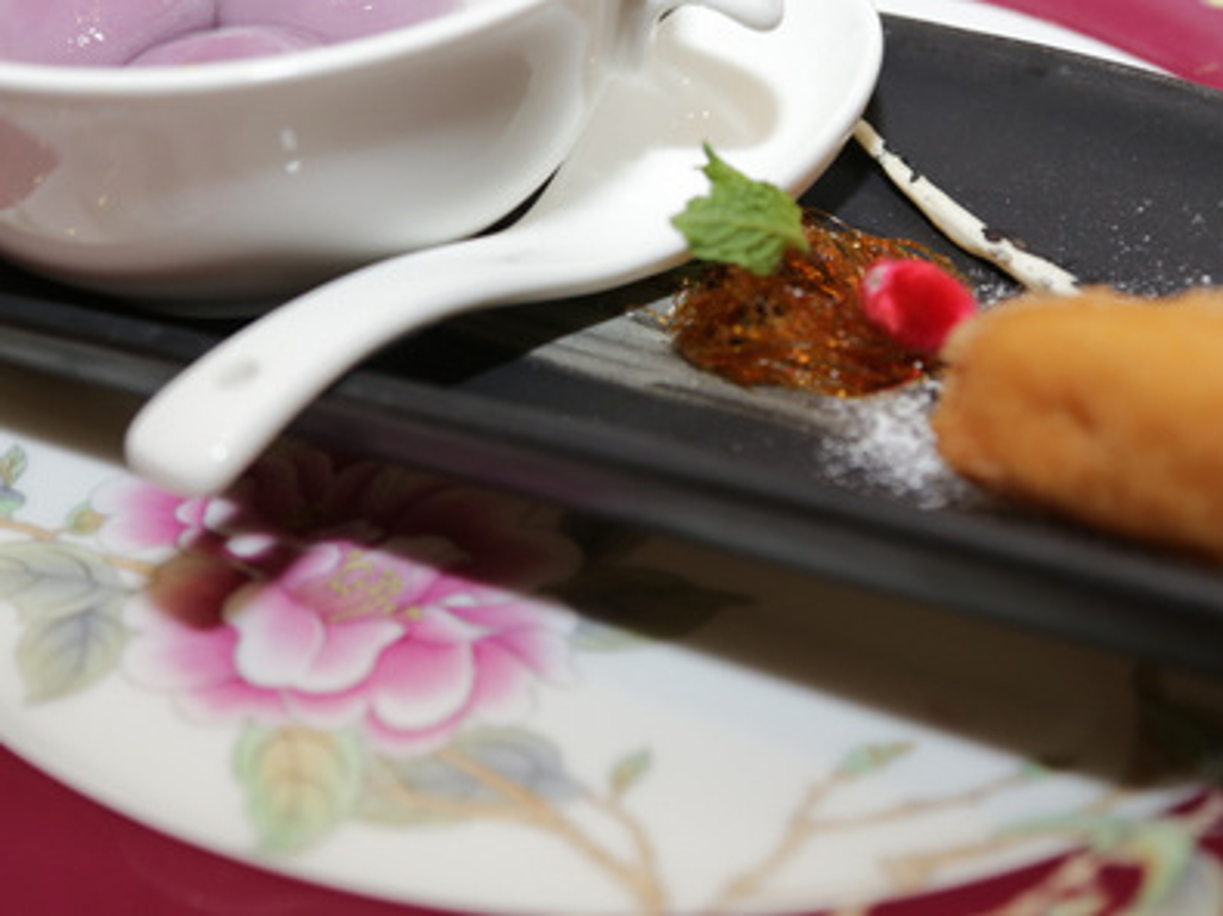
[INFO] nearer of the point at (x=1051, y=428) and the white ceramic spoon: point at (x=1051, y=428)
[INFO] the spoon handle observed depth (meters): 0.27
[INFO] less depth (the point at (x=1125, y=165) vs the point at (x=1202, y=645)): point at (x=1202, y=645)
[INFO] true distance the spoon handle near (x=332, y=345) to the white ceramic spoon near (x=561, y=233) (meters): 0.05
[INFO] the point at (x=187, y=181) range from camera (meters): 0.28
